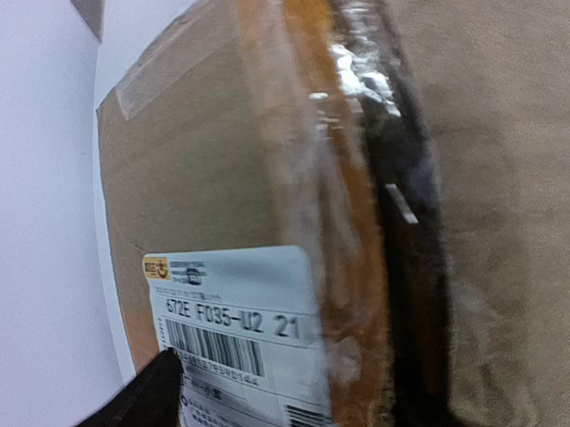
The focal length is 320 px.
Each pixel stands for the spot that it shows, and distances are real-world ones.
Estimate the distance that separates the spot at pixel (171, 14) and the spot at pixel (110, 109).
Roughly 158 millimeters.

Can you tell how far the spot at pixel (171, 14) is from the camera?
The spot at pixel (171, 14) sits about 209 millimeters away.

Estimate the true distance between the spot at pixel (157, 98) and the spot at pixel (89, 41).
Just about 433 millimeters.

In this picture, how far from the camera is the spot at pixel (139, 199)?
Estimated at 99 millimeters.

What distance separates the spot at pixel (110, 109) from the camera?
Somewhere near 109 millimeters.

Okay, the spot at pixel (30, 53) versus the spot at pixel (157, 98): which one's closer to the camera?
The spot at pixel (157, 98), it seems.

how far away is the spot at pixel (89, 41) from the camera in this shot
Close to 359 millimeters.

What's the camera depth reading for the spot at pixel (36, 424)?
288 millimeters, roughly.

